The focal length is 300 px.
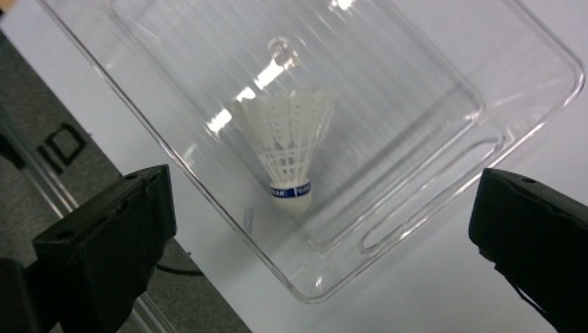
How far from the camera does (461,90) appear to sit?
19.8 cm

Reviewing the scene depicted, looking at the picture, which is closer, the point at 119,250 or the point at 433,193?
the point at 119,250

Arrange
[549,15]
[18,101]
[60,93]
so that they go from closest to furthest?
[549,15], [60,93], [18,101]

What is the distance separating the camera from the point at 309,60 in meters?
0.211

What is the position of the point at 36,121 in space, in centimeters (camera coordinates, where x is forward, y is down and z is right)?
(100.5, -15.3, -86.7)

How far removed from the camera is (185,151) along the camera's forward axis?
227 mm

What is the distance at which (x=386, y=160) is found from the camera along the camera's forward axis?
20.7cm

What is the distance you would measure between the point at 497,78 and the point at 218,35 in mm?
193

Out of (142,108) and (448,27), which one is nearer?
(448,27)

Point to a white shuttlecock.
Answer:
(289, 149)

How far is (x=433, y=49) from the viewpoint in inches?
7.85

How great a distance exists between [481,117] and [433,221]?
0.076 metres

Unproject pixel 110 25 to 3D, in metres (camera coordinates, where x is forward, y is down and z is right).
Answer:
(0.229, -0.108, -0.141)

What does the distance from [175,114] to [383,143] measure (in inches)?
6.06

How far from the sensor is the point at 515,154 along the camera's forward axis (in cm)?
19.5

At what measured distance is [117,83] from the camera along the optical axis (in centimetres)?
23.2

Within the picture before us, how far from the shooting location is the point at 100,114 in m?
0.236

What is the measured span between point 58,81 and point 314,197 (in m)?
0.223
